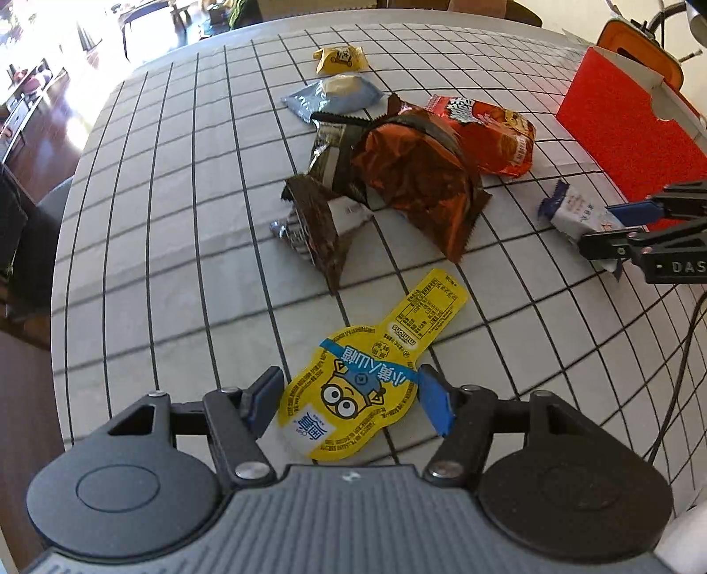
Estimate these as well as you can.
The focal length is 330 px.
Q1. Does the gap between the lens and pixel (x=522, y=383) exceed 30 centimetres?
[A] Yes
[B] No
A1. [B] No

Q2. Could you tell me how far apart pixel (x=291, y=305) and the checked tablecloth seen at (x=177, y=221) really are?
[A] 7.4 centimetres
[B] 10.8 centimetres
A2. [B] 10.8 centimetres

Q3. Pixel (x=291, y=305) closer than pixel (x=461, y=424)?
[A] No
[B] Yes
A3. [A] No

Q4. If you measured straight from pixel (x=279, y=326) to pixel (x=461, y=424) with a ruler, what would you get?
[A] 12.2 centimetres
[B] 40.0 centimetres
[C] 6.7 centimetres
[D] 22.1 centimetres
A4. [A] 12.2 centimetres

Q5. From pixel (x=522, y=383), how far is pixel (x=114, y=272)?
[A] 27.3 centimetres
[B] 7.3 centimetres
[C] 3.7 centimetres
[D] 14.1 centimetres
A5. [A] 27.3 centimetres

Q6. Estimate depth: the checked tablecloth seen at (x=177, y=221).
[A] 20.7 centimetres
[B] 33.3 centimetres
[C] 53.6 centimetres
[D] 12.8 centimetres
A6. [A] 20.7 centimetres

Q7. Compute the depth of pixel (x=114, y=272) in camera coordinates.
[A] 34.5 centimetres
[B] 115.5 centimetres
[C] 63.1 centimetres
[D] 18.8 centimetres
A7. [D] 18.8 centimetres

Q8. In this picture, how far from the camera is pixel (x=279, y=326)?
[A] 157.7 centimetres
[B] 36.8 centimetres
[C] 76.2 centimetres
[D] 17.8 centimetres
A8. [D] 17.8 centimetres

